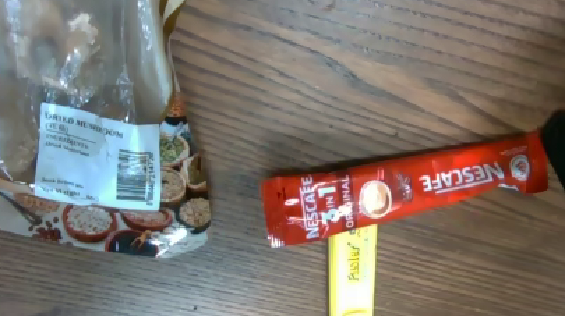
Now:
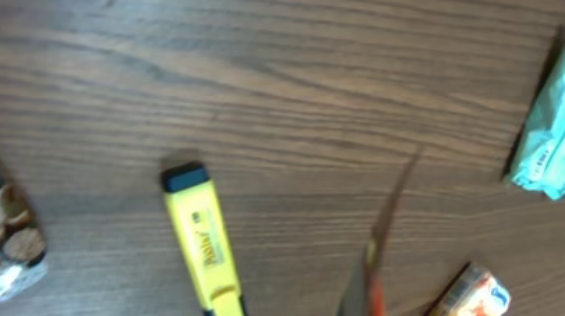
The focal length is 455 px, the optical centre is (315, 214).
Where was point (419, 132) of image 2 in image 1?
out of view
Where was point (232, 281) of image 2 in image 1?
[367, 304]
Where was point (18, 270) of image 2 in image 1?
[184, 234]
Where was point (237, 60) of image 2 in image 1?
[432, 83]
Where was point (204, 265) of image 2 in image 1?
[346, 279]
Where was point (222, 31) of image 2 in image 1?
[425, 51]
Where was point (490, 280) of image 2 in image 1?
out of view
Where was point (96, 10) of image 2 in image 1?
[316, 11]
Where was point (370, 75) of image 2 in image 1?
out of view
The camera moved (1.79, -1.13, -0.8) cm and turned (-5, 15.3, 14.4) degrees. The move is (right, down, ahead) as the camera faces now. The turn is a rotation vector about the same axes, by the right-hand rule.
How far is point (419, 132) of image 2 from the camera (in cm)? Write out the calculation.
Match in image 1: out of view, so can't triangulate
Depth by eye ≈ 31.2 cm
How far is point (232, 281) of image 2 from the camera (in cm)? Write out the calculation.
Match in image 1: (367, 304)
Lens distortion: small
Corrected for the turn = (367, 304) rotated by (5, -15.3, -14.4) degrees = (262, 263)
Parallax in x = 262 - 232 = 30 px
Pixels from centre = 262 - 315 = -53 px
Depth = (focal length · move right - pixels from centre · move ahead) / parallax = (455 · 1.79 - (-53) · (-0.8)) / 30 = (814.45 - 42.4) / 30 = 772.05 / 30 = 25.7 cm
